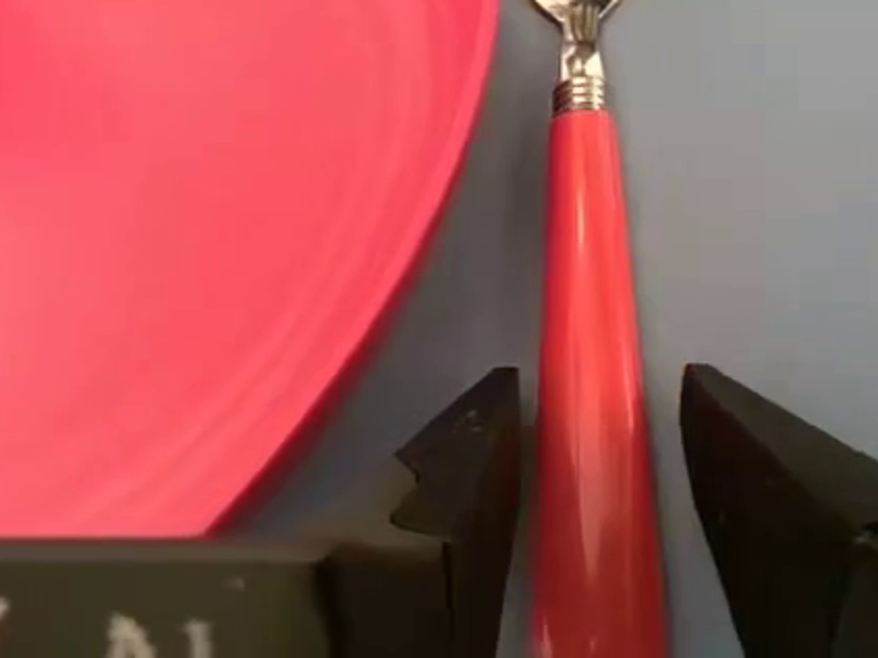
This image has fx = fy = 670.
distance from fingertips to the red handle seen at (586,306) - 1.8 centimeters
